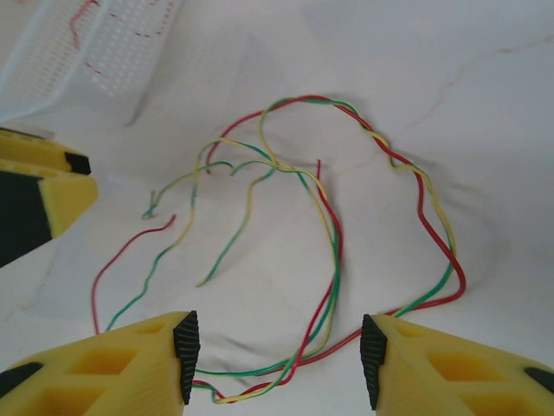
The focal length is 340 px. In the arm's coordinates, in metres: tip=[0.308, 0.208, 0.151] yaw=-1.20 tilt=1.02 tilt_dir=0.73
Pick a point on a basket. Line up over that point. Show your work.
Basket: at (78, 73)
Going straight down, the gripper lands at: (393, 354)
Offset right in the image: about -0.268 m
Offset up in the image: about 0.280 m
Image right, in the arm's axes = (cos(yaw), sin(yaw)) = (cos(-1.20), sin(-1.20)) = (0.362, -0.932)
Image up, in the arm's axes = (-sin(yaw), cos(yaw)) = (0.932, 0.362)
Move = offset right * image right + offset up * image up = -0.268 * (0.362, -0.932) + 0.280 * (0.932, 0.362) = (0.164, 0.351) m
Goal = tip + move = (0.308, 0.208) + (0.164, 0.351) = (0.472, 0.559) m
Length of the move = sqrt(0.164^2 + 0.351^2) = 0.387 m
Lined up before moving (within 0.02 m)? 0.387 >= 0.02, so no
